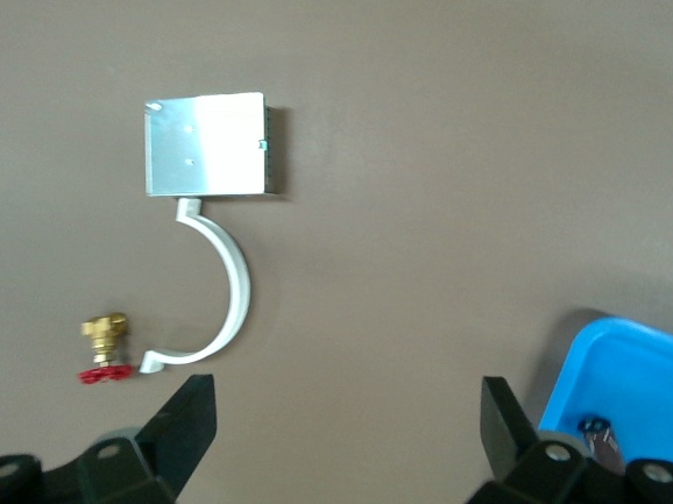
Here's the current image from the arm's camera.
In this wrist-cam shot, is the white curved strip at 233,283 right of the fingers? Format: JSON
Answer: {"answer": false}
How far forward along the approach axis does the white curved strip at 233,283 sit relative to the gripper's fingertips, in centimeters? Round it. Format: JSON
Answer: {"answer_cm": 30}
